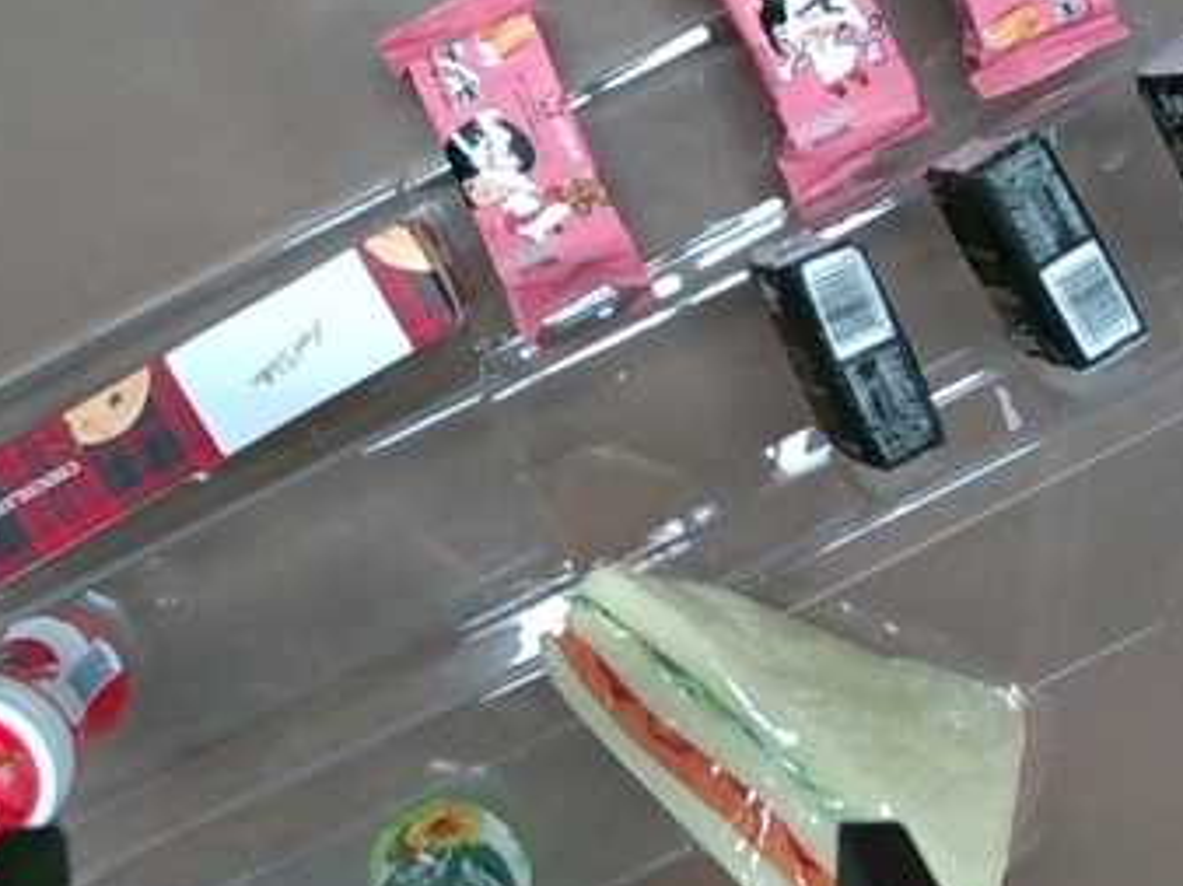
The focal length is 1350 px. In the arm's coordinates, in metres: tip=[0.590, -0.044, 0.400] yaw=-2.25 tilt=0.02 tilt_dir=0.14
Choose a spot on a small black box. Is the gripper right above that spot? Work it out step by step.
Small black box: pixel (1006, 197)
Going straight down, the gripper lands at: (545, 392)
Offset right in the image ≈ 0.144 m
Offset up in the image ≈ 0.075 m
Image right, in the arm's axes = (cos(yaw), sin(yaw)) = (cos(-2.25), sin(-2.25)) = (-0.628, -0.778)
Image up, in the arm's axes = (-sin(yaw), cos(yaw)) = (0.778, -0.628)
Move = offset right × image right + offset up × image up = 0.144 × (-0.628, -0.778) + 0.075 × (0.778, -0.628) = (-0.032, -0.159) m
New position = tip + move = (0.590, -0.044) + (-0.032, -0.159) = (0.558, -0.203) m
Length of the move = √((-0.032)² + (-0.159)²) = 0.162 m
Lined up (within 0.02 m)? 0.162 ≥ 0.02, so no
